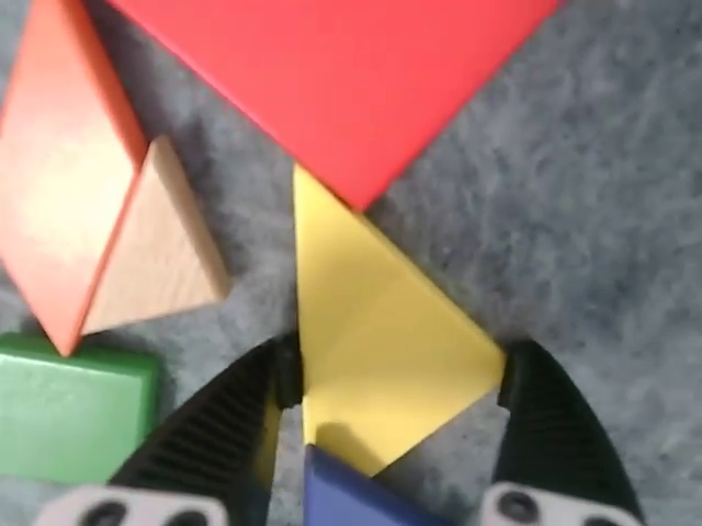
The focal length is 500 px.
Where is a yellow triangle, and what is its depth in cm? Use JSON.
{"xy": [374, 329], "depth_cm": 10.8}
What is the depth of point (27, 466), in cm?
11.8
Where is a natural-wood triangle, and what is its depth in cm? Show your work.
Pixel: (154, 251)
Edge pixels: (117, 233), (227, 274)
Size in pixels = √((227 − 117)² + (274 − 233)²) = 117 px
True size ≈ 2.3 cm
Depth = focal length × true size / size in pixels = 500 × 2.3 / 117 = 9.8 cm
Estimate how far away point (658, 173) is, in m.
0.10
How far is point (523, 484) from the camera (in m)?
0.08
